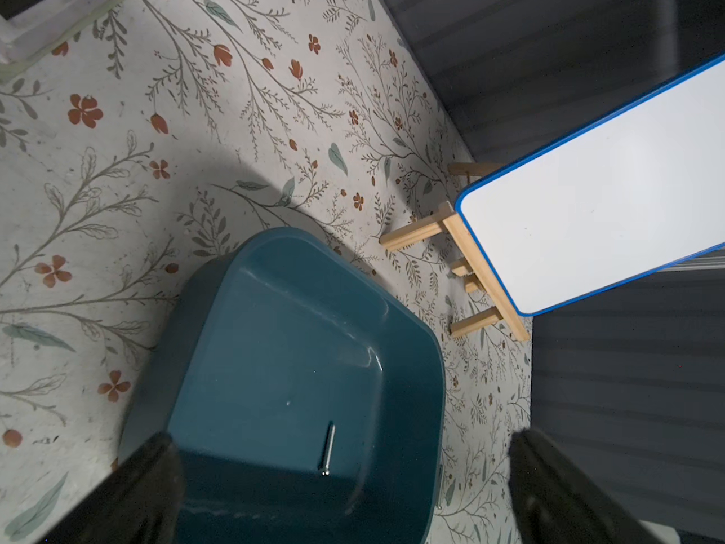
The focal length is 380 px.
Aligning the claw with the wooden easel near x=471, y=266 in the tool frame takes 129 millimeters to the right and 107 millimeters down.
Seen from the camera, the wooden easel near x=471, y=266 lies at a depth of 373 millimeters.
